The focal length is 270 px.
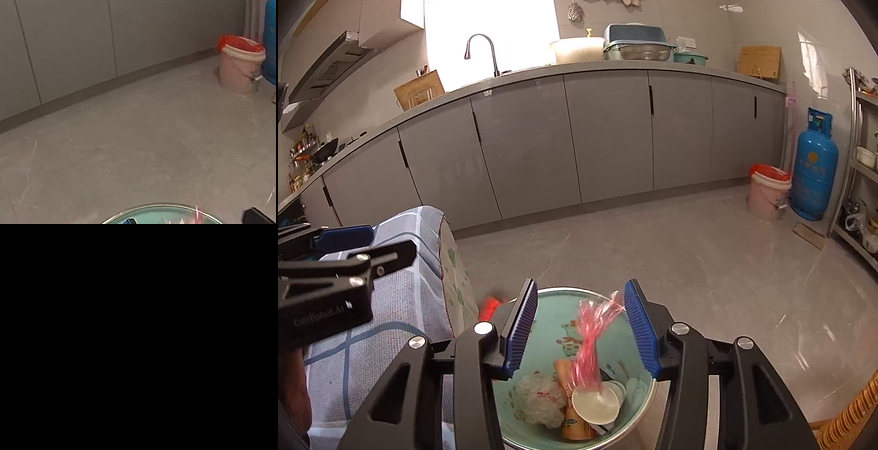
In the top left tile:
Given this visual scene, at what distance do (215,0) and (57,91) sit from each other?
1.167 meters

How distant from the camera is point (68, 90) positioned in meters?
1.185

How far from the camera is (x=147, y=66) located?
1.433 m

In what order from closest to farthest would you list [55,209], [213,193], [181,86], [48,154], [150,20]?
[55,209] < [213,193] < [48,154] < [150,20] < [181,86]

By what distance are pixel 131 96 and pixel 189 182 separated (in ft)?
1.908

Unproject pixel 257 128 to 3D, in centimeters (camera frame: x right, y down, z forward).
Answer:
(56.7, 4.9, 116.2)

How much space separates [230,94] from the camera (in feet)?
4.552

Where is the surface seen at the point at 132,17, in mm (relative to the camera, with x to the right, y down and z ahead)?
(-2, -451, 1234)

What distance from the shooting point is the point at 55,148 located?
1.003 metres

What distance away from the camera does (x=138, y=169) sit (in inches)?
36.58

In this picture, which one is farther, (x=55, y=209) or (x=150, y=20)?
(x=150, y=20)

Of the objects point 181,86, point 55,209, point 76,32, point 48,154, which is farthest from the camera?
point 181,86

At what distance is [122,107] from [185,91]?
365 mm

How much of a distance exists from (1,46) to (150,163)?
0.707m

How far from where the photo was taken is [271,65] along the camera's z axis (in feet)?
4.865

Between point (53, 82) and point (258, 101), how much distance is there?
105.4 cm

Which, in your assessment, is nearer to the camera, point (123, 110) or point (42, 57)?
point (42, 57)

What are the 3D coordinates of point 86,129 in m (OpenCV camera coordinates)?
(-0.217, 0.073, 1.106)

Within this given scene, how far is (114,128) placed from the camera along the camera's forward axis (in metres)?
1.121

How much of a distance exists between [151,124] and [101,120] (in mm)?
220

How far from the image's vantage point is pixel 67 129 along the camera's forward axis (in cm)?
110.4

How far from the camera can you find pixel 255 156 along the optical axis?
100.9 cm

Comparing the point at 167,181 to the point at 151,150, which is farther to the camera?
the point at 151,150
